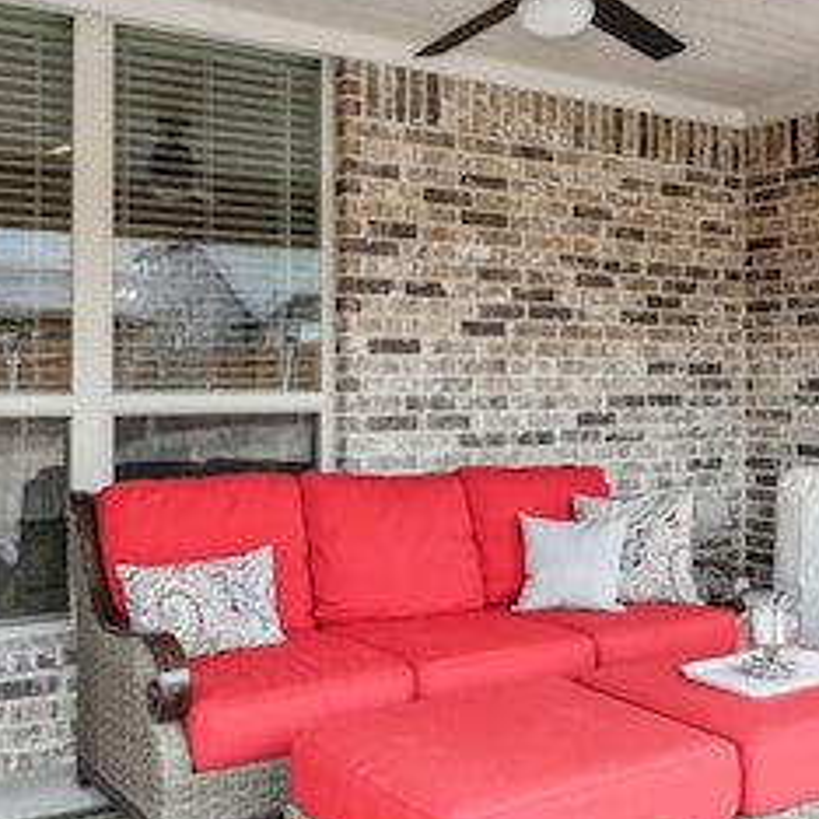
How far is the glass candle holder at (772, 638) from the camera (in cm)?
331.1
